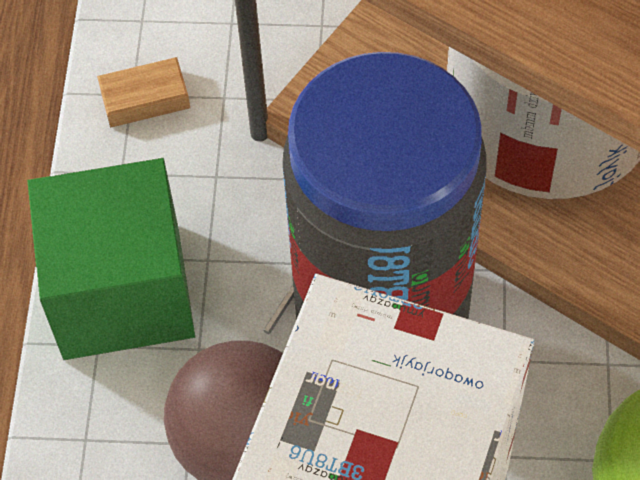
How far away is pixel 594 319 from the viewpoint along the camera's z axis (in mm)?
630

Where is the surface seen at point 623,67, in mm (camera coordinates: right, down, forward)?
(100, -57, 525)

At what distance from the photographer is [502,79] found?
592 millimetres

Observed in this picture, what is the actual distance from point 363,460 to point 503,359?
1.94 inches

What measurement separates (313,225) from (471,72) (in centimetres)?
11.5

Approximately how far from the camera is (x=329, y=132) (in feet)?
1.712

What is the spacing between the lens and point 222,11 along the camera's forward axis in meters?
0.724

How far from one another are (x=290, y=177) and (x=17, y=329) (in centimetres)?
84.2

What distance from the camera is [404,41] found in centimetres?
69.8

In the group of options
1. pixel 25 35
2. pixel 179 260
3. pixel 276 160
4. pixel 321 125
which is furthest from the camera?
pixel 25 35

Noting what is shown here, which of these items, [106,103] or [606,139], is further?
[106,103]

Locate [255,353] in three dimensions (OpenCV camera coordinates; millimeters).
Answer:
(-24, 41, 582)

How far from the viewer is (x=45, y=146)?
56.09 inches

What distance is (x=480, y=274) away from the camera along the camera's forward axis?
0.654m

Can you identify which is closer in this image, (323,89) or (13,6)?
(323,89)

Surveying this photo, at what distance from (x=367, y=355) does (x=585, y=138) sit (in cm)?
20.2

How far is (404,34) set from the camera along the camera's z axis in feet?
2.295
